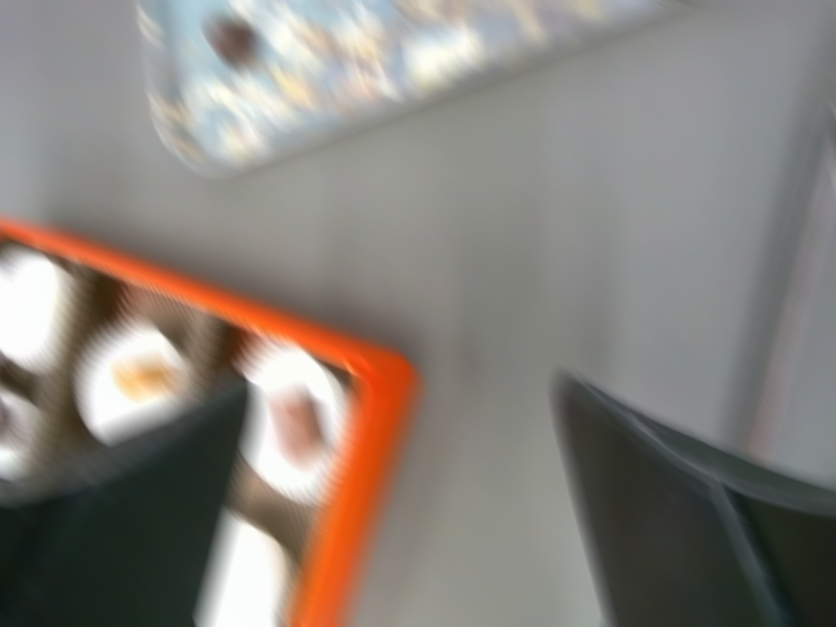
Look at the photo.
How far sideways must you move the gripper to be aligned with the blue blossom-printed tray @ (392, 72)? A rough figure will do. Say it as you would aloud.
Left one centimetre.

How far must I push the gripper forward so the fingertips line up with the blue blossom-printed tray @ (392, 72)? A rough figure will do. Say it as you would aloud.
Twenty-one centimetres.

